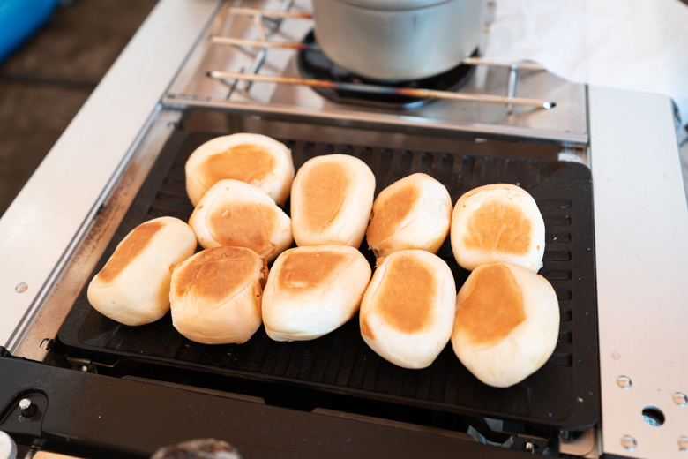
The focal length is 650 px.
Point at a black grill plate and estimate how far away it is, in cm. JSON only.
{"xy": [346, 342], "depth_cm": 46.0}
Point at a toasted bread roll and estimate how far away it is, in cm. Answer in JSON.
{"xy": [504, 323], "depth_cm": 41.8}
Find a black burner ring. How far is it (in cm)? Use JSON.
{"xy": [394, 101], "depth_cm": 63.6}
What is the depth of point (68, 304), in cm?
50.7
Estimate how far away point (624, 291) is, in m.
0.472
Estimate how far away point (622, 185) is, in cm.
53.3
